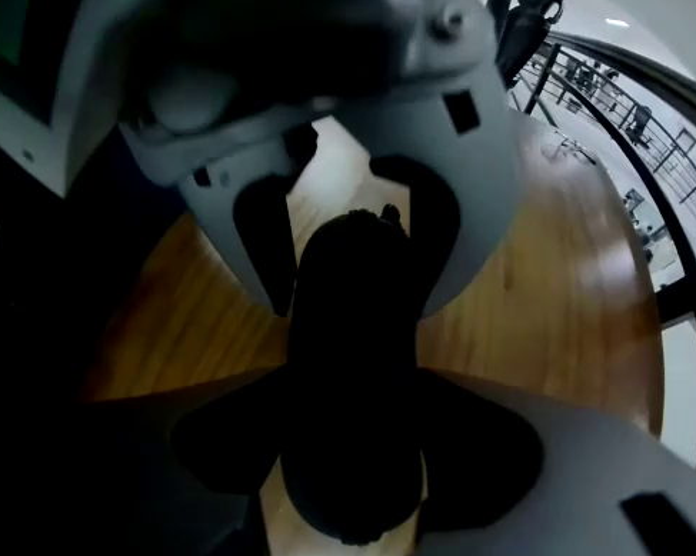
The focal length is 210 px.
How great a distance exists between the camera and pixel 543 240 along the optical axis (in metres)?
0.178

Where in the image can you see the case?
(353, 333)

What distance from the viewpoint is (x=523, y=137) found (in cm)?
26.7

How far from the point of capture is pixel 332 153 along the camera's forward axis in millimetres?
233

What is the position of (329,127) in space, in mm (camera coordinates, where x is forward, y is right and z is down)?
(260, -27, -207)

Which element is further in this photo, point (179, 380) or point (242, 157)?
point (179, 380)

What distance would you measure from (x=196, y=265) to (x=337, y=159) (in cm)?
18.6

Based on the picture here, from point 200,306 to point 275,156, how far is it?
5.77 inches

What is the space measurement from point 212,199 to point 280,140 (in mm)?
43

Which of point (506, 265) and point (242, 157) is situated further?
point (506, 265)

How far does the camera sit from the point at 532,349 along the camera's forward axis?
0.445 ft

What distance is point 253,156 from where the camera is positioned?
63mm

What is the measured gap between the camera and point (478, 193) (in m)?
0.068

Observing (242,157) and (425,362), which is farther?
(425,362)

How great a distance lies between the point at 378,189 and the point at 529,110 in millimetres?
1562

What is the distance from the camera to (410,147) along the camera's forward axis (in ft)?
0.192

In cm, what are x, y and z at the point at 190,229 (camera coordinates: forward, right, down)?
(18.8, -15.9, -4.7)

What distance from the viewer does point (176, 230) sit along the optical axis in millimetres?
188
